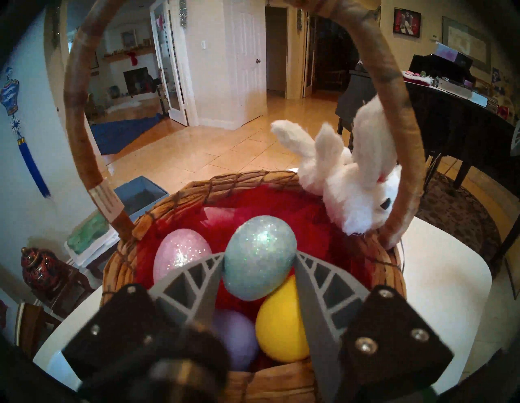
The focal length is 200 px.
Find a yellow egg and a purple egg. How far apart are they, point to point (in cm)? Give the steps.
Yellow egg: pixel (281, 321), depth ≈ 9.9 cm
Purple egg: pixel (233, 335), depth ≈ 10.3 cm
Gap in the image plane ≈ 2.9 cm
Depth gap = 10.3 − 9.9 = 0.4 cm
Straight-line distance = √(gap in the image plane² + depth gap²) = √(2.9² + 0.4²) = 2.9 cm
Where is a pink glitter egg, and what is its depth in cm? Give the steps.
Location: (179, 256)
Edges: (154, 262), (203, 237)
Apparent size = √((203 − 154)² + (262 − 237)²) = 55 px
Physical size ≈ 3.4 cm
Distance from the camera = focal length × physical size ÷ apparent size = 200 × 3.4 ÷ 55 = 12.4 cm
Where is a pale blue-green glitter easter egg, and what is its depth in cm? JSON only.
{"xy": [260, 255], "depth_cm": 10.7}
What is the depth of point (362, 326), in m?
0.057
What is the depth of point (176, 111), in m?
3.340
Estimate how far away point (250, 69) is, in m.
2.886
